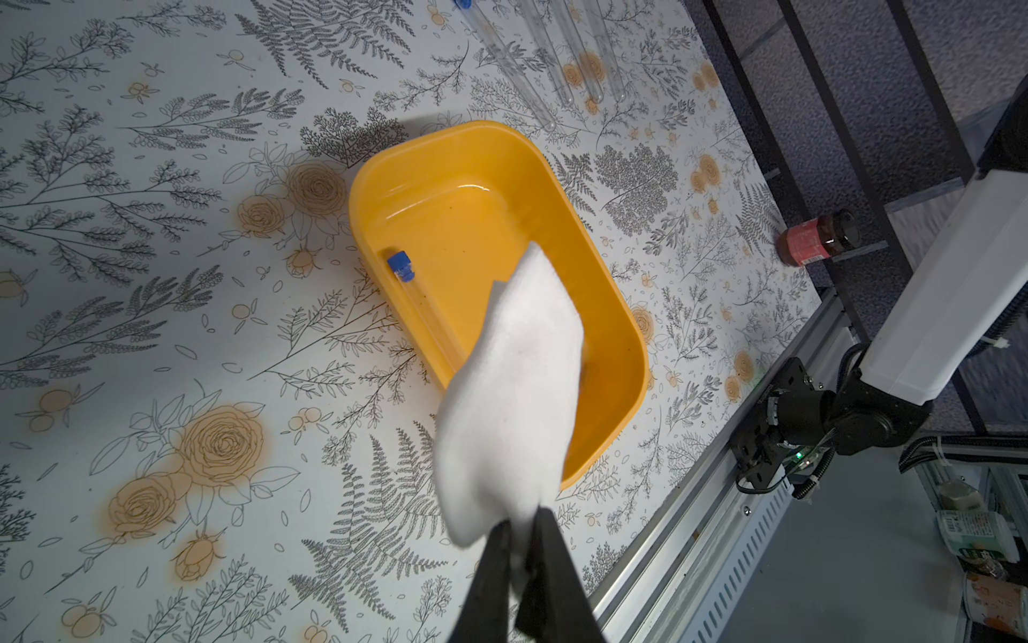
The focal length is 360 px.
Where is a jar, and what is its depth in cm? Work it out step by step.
Pixel: (822, 237)
Endpoints: (811, 220), (823, 259)
Span in pixels = √((823 − 811)² + (259 − 220)²) = 41 px
Real span ≈ 5.5 cm
Depth = focal length × real span ÷ span in pixels = 360 × 5.5 ÷ 41 = 48.3 cm
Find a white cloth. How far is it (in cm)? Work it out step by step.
Pixel: (530, 344)
Endpoints: (478, 538), (544, 253)
Span in pixels = √((544 − 478)² + (538 − 253)²) = 293 px
Real span ≈ 8.1 cm
Depth = focal length × real span ÷ span in pixels = 360 × 8.1 ÷ 293 = 10.0 cm
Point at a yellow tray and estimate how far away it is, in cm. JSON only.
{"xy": [458, 195], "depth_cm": 32.1}
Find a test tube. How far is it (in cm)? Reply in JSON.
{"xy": [501, 54], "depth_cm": 38.1}
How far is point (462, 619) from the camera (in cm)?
6.2
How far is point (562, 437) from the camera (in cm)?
9.9
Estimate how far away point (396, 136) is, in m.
0.309
